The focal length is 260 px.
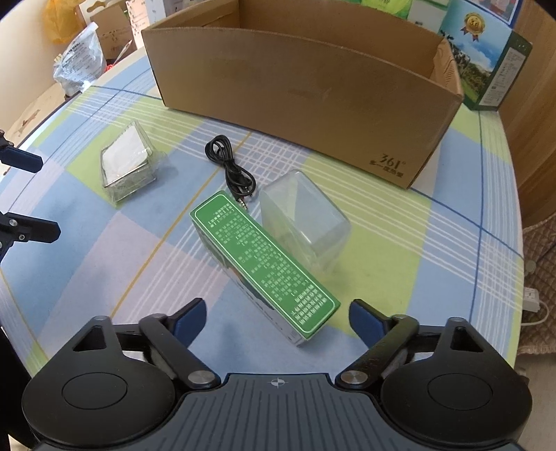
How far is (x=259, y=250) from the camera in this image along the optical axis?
162 mm

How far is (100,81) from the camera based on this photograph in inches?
14.48

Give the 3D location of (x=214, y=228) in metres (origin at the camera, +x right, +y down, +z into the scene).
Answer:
(-0.042, -0.008, 0.169)

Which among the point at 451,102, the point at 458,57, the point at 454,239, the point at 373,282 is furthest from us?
the point at 458,57

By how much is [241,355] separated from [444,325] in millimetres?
182

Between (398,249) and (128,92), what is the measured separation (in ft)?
1.53

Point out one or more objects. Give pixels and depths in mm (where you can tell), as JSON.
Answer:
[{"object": "clear plastic tub", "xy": [304, 216]}, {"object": "clear-wrapped white square pack", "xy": [127, 166]}, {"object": "coiled black audio cable", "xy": [230, 166]}, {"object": "green picture carton", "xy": [487, 66]}, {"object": "open cardboard box", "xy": [302, 90], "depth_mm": 208}]

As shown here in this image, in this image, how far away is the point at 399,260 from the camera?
223mm

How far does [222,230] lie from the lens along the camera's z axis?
168 millimetres

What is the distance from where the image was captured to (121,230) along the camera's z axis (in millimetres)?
228

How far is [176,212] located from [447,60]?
1.105 feet

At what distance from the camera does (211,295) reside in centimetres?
20.5

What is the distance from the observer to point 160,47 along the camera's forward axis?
0.21 meters

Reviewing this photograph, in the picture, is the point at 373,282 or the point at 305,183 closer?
the point at 305,183

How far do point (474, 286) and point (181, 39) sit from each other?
398 mm

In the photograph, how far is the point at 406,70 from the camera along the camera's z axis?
0.14 m

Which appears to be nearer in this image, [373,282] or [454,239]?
[373,282]

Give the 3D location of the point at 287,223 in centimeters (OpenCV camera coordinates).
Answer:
(0.5, -1.0, 14.6)
